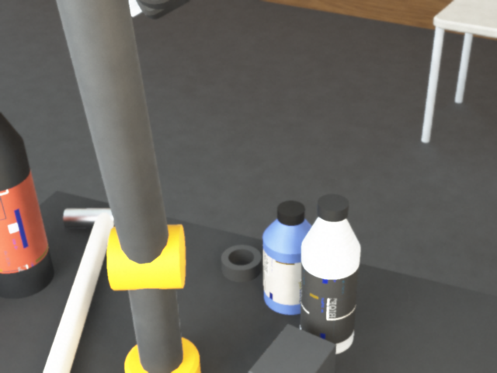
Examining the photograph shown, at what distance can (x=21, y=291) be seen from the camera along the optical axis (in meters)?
0.804

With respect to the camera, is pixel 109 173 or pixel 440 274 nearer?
pixel 109 173

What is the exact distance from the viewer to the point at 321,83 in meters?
2.933

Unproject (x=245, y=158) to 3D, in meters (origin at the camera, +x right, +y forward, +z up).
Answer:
(-0.012, 2.411, 0.101)

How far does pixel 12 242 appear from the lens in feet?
2.513

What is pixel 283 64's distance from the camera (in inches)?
122.79

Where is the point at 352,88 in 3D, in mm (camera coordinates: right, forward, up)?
(445, 2884, 419)

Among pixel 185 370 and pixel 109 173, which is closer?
pixel 109 173

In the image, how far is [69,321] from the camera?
738 millimetres

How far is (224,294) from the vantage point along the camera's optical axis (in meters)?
0.805

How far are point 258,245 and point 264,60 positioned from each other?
2385 millimetres

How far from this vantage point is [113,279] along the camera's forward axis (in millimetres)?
583

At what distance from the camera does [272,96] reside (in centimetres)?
283.4

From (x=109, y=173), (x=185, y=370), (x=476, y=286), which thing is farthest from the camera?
(x=476, y=286)

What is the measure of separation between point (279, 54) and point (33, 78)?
1.145 meters

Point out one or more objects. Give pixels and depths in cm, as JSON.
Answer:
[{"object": "bottle", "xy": [284, 258], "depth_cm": 73.0}]

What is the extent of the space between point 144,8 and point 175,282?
274 millimetres

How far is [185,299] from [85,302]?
0.115 metres
